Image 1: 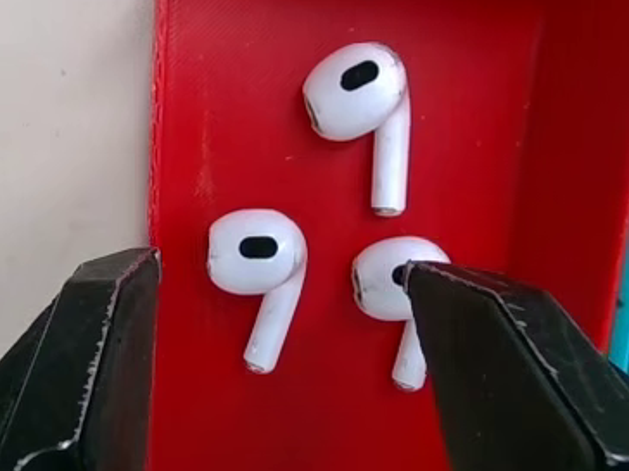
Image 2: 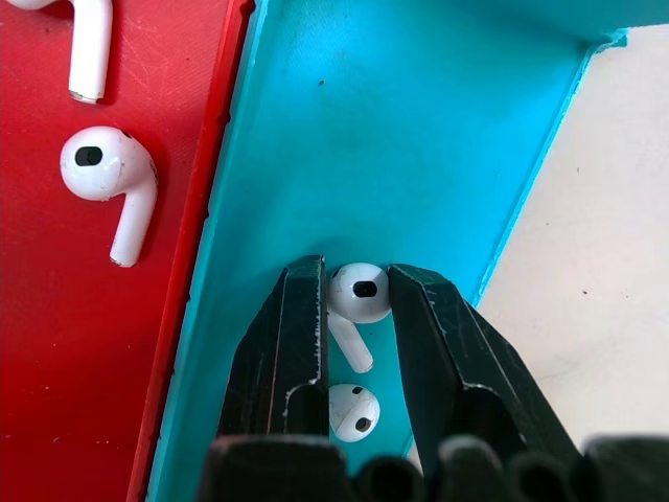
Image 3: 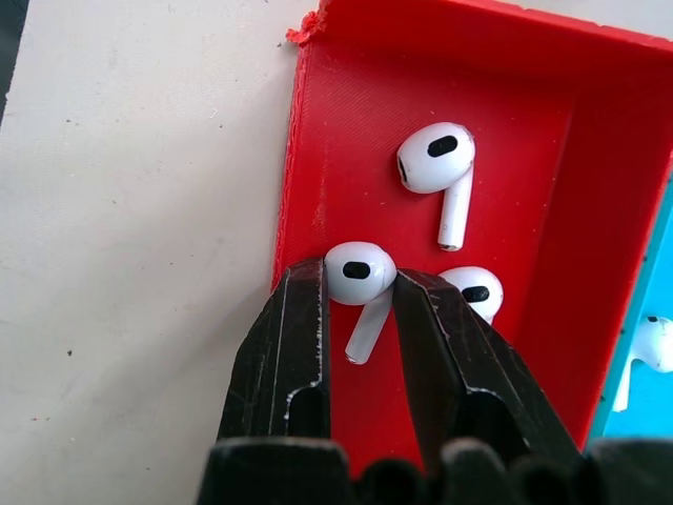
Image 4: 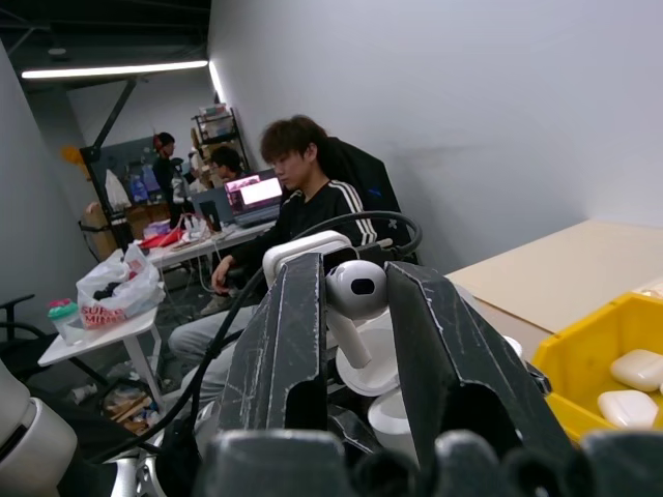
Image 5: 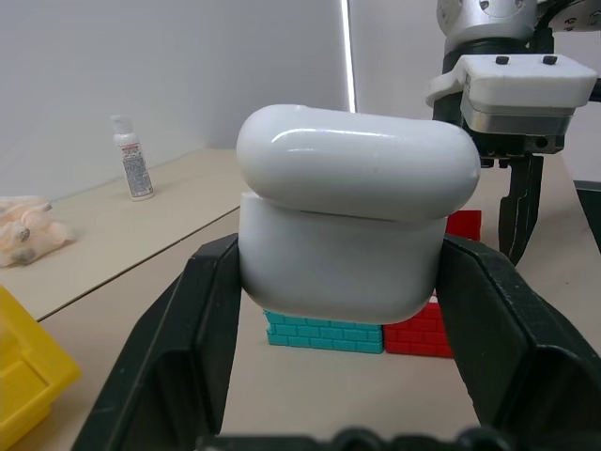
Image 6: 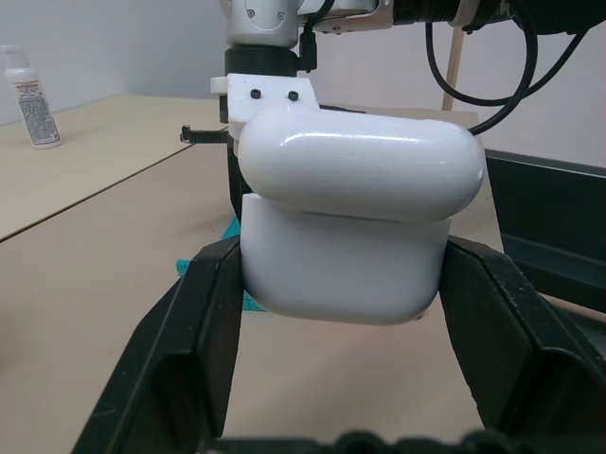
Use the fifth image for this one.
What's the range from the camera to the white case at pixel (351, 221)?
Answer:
8.4 cm
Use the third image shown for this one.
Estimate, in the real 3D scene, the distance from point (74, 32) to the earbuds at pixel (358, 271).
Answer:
8.0 cm
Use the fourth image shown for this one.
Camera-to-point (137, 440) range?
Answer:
30.5 cm
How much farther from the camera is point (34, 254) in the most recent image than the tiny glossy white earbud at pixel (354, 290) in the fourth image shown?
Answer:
18.5 cm
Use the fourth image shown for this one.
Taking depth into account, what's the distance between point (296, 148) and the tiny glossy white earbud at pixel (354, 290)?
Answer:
115.7 cm
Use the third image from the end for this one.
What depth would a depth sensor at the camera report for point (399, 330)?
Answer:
8.8 cm
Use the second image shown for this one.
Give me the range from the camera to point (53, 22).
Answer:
7.9 cm
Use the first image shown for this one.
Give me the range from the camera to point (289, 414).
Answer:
13.6 cm
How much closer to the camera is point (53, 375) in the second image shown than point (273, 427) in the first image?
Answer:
3.2 cm
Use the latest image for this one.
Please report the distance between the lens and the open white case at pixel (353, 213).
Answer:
7.7 cm
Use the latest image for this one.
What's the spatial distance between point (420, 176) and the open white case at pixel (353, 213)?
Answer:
1.5 cm
